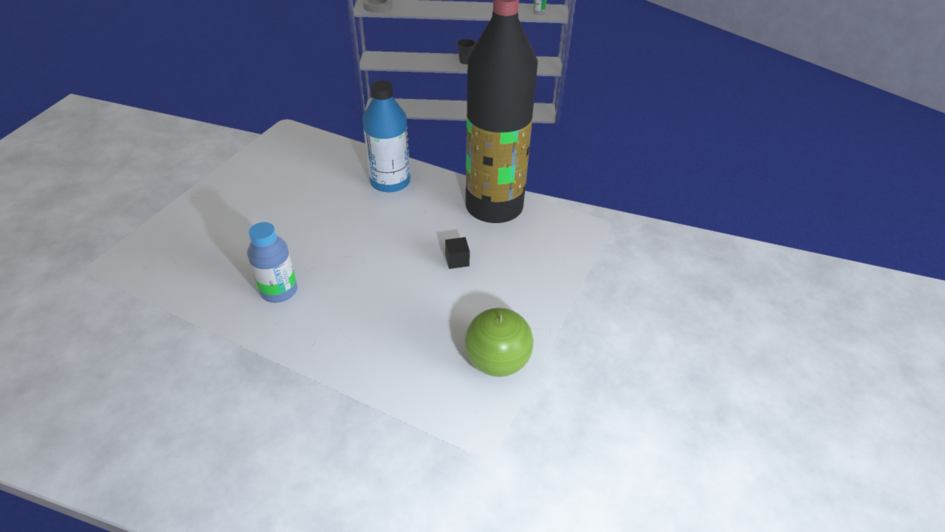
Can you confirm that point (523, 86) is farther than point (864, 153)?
No

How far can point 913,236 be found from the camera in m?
2.26

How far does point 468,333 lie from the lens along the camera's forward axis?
707 millimetres

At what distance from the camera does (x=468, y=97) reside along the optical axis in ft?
2.66

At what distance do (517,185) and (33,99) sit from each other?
2835 millimetres

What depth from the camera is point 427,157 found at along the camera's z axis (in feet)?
8.33

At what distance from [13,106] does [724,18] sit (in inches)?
137.01

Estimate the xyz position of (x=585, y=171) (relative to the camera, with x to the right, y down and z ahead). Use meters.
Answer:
(0.447, -0.376, 2.496)

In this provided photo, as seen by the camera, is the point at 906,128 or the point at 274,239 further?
the point at 906,128

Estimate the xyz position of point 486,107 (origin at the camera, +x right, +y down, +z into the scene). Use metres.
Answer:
(0.017, -0.199, 0.791)

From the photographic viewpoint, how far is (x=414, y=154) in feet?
8.37

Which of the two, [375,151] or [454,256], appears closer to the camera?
[454,256]

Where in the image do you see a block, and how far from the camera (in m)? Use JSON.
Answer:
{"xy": [457, 253], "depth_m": 0.835}

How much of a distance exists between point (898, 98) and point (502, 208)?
2.90 metres

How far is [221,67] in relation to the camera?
3.02 m

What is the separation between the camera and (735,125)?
274.9 centimetres

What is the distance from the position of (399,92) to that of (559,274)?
2240mm

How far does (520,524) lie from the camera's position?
61.1 centimetres
